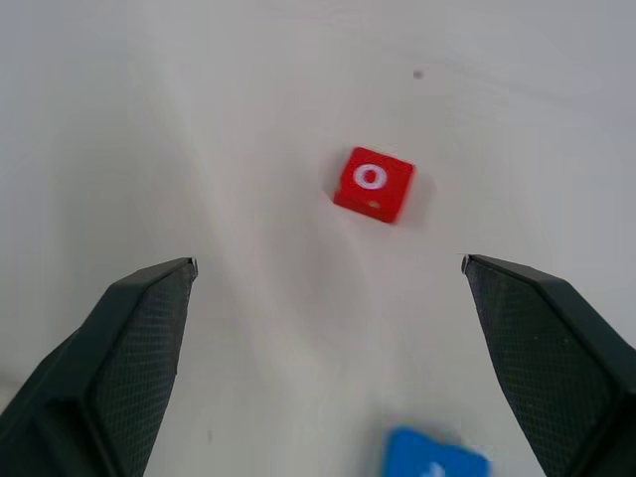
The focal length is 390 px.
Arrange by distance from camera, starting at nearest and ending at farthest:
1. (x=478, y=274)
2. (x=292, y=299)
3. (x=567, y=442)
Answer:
(x=567, y=442), (x=478, y=274), (x=292, y=299)

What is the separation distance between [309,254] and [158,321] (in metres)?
0.089

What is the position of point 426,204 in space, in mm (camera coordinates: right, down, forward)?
(51, -15, 176)

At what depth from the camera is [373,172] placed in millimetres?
172

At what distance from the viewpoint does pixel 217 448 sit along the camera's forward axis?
0.120 m

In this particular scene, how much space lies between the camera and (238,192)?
0.174 metres

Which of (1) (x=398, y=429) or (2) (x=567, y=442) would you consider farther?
(1) (x=398, y=429)

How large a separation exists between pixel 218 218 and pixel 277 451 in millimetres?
93

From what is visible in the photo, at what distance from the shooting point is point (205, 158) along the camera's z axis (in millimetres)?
183

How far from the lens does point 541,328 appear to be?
71 millimetres

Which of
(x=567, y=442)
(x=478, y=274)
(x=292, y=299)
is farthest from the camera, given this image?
(x=292, y=299)

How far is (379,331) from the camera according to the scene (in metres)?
0.146

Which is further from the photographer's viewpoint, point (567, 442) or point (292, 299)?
point (292, 299)

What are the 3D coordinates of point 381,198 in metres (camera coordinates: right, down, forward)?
(0.029, -0.017, 0.165)

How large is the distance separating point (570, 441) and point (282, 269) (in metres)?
0.110

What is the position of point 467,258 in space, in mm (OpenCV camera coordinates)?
(41, 6, 105)

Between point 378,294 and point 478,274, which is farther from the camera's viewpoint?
point 378,294

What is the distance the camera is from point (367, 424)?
0.132 m

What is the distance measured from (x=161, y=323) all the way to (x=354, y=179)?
0.364 ft

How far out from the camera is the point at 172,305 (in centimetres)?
8.7

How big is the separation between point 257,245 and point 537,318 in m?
0.111

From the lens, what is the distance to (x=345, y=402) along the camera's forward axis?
135 millimetres

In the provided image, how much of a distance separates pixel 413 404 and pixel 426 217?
78 mm
